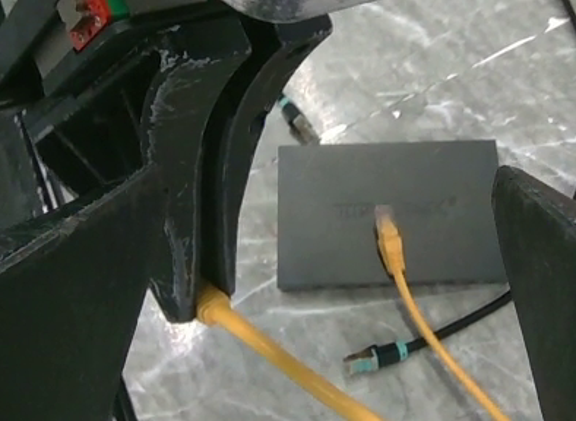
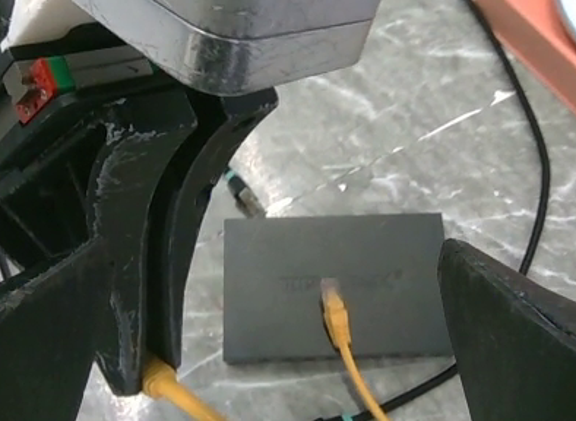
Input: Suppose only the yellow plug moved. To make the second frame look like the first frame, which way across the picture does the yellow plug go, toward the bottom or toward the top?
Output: toward the top
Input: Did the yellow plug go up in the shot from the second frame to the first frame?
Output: yes
